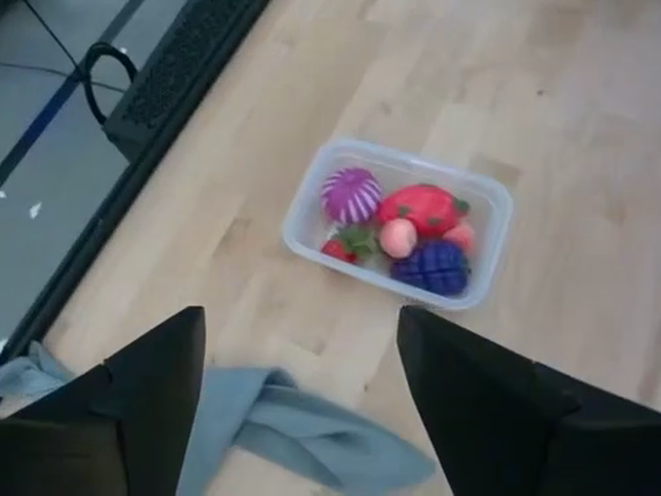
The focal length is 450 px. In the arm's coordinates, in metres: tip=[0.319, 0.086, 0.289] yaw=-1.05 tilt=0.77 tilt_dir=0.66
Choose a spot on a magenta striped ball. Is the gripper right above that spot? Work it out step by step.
Magenta striped ball: at (351, 188)
Spot straight below the gripper: (326, 412)
Error right in the picture ~ 0.034 m
Error up in the picture ~ 0.188 m
Picture right, in the arm's axes = (cos(yaw), sin(yaw)) = (cos(-1.05), sin(-1.05)) = (0.498, -0.867)
Picture up, in the arm's axes = (-sin(yaw), cos(yaw)) = (0.867, 0.498)
Move = error right * picture right + error up * picture up = 0.034 * (0.498, -0.867) + 0.188 * (0.867, 0.498) = (0.180, 0.064) m
Target = tip + move = (0.319, 0.086) + (0.180, 0.064) = (0.499, 0.150) m
Distance to move = sqrt(0.180**2 + 0.064**2) = 0.191 m
Lined up (within 0.02 m)? 0.191 >= 0.02, so no
